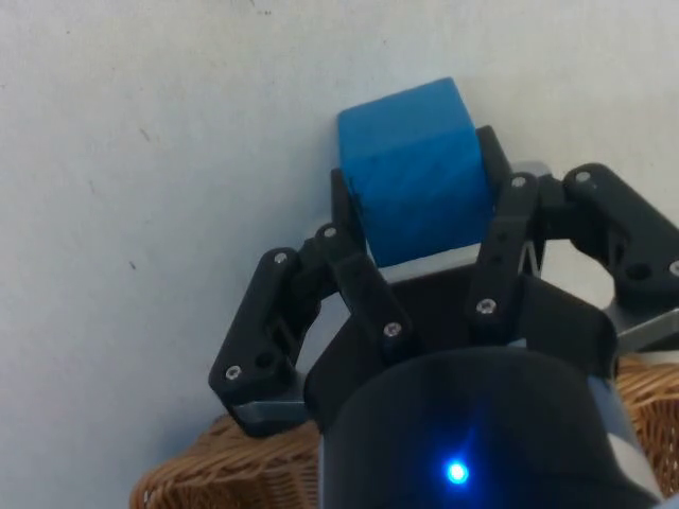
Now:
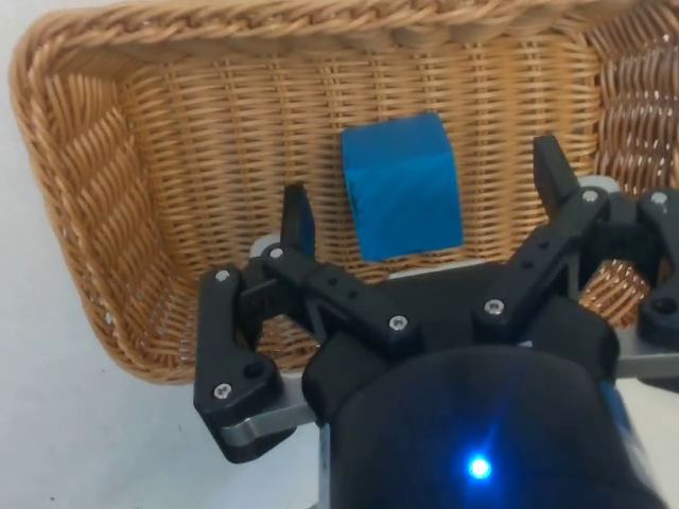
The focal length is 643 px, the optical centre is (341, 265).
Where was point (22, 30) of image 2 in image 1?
[126, 411]
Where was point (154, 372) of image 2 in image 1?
out of view
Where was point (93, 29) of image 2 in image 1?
[196, 475]
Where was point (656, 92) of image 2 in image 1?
out of view
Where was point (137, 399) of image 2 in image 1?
out of view
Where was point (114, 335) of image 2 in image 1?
out of view
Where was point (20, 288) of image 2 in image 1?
out of view
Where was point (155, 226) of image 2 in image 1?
out of view
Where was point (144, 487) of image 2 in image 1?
out of view
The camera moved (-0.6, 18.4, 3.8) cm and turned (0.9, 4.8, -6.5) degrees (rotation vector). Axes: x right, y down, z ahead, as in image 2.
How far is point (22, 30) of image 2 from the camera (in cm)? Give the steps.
Same point in image 1: (126, 411)
Lens distortion: small
Corrected for the turn = (126, 411) rotated by (-0.9, -4.8, 6.5) degrees = (47, 397)
Shift in y = 397 - 30 = 367 px
Pixels from centre = 397 - 265 = 132 px
Depth = (focal length × move down - pixels from centre × move ahead) / shift = (643 × 18.4 - 132 × 3.8) / 367 = (11831.2 - 501.6) / 367 = 11329.6 / 367 = 30.9 cm
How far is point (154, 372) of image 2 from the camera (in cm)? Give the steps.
Same point in image 1: out of view, so can't triangulate
Depth by eye ≈ 34.8 cm
